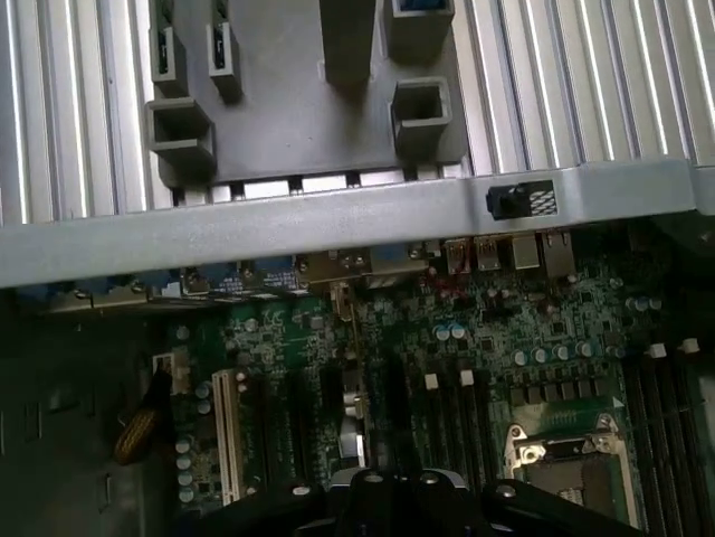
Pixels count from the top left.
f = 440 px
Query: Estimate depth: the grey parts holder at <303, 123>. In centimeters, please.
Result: 29.9 cm
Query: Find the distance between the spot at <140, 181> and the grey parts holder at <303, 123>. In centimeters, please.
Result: 11.8 cm
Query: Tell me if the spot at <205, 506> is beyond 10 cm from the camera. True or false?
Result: True
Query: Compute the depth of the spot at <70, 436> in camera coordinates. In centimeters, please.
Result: 18.1 cm
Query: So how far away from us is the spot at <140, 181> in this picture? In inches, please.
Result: 11.7 in
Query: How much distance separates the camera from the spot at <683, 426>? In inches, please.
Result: 10.5 in
